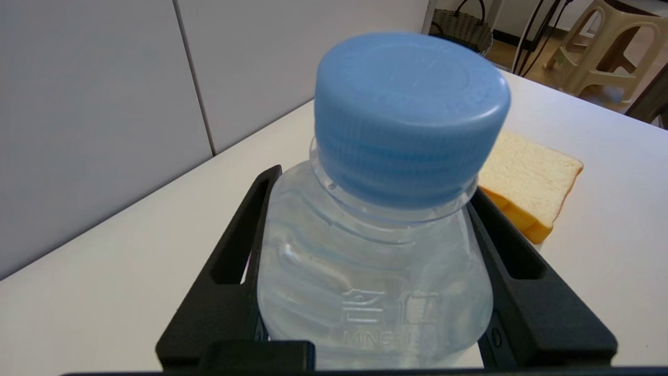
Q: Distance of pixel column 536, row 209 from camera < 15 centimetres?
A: no
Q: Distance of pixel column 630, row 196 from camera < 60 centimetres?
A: yes
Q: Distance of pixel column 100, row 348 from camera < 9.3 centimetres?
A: no
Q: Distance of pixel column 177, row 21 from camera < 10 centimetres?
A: no
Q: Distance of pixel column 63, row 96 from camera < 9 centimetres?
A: no
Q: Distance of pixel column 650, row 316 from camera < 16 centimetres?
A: no
